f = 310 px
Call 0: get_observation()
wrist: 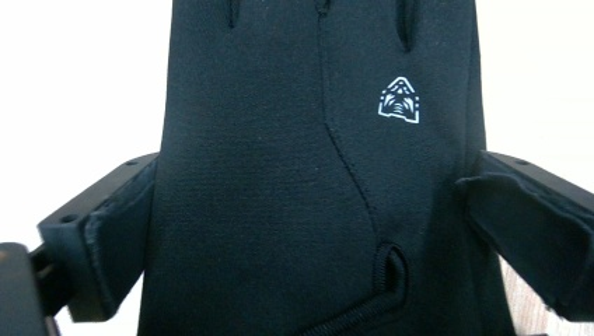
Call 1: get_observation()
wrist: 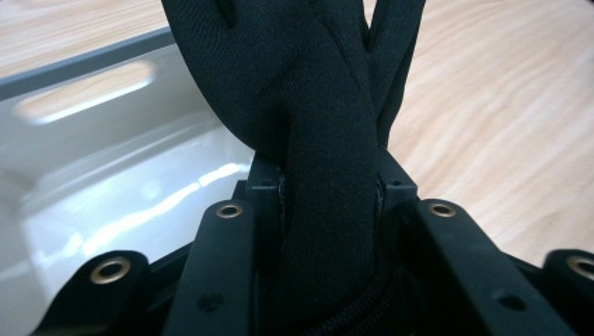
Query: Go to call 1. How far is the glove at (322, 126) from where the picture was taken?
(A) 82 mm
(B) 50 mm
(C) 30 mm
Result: A
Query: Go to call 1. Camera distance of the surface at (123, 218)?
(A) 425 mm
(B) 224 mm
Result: B
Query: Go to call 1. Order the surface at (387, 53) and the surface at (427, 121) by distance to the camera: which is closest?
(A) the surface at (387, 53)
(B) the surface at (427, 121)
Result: A
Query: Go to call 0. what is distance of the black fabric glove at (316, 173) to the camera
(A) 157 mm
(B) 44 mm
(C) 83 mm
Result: C
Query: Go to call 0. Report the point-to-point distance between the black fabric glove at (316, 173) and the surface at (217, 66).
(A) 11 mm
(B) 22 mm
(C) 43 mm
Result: C
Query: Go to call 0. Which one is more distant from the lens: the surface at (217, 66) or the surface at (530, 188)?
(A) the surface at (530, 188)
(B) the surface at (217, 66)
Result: B
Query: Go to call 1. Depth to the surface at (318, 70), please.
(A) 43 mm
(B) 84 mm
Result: B
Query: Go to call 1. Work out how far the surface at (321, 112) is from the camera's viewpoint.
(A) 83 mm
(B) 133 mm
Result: A
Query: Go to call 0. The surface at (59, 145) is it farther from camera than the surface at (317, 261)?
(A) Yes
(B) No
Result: A
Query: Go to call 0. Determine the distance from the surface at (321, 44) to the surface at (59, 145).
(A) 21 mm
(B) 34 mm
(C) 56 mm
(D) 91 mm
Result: D
